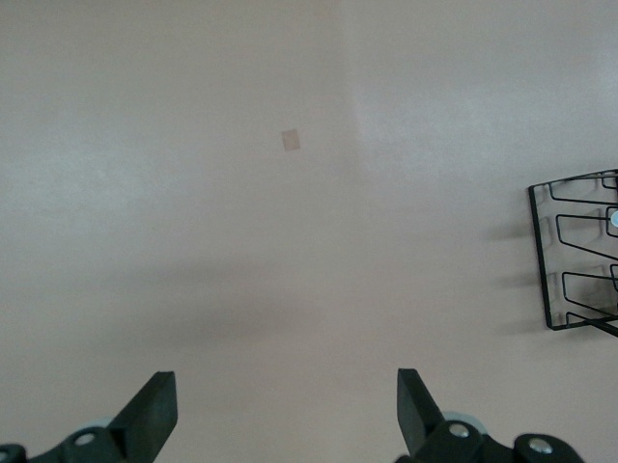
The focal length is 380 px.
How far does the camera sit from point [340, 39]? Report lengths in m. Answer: 0.538 m.
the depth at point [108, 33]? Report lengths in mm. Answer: 547 mm.
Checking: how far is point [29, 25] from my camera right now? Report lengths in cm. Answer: 54.9 cm.
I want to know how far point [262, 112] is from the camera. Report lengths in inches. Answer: 21.8 in.
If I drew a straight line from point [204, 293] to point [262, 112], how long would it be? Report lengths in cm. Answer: 29.2 cm.
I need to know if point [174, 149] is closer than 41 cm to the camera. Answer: No.
